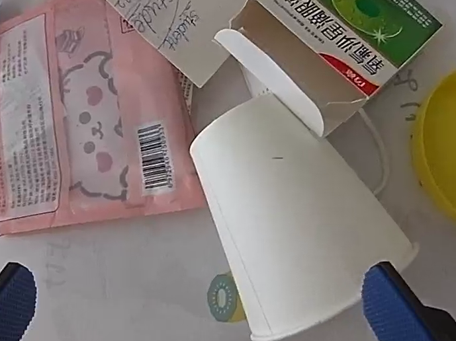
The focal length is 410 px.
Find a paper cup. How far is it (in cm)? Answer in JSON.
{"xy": [302, 229], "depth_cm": 13.1}
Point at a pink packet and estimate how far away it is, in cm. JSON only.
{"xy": [85, 125], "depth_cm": 19.4}
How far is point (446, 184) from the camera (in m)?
0.168
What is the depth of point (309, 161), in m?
0.138
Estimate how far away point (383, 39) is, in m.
0.151
